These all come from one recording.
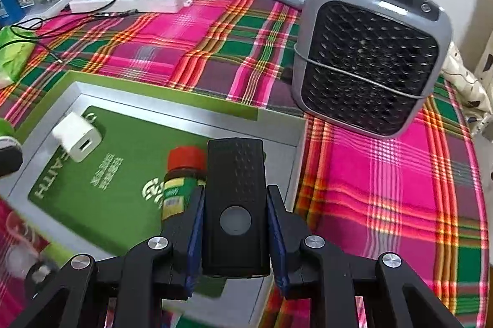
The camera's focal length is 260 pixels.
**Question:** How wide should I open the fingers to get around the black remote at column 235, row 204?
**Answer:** 3 centimetres

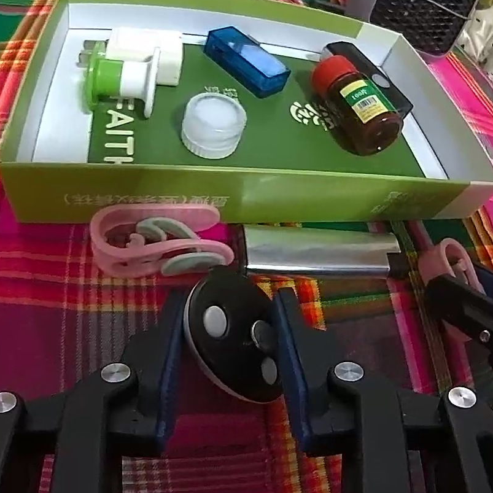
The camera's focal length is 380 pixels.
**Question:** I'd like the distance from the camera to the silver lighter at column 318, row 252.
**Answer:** 15 centimetres

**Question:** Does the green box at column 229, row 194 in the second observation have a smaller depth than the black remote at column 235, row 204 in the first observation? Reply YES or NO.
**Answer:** NO

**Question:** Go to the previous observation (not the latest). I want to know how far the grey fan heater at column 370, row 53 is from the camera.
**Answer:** 15 centimetres

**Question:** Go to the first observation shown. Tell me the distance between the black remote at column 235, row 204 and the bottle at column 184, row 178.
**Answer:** 6 centimetres

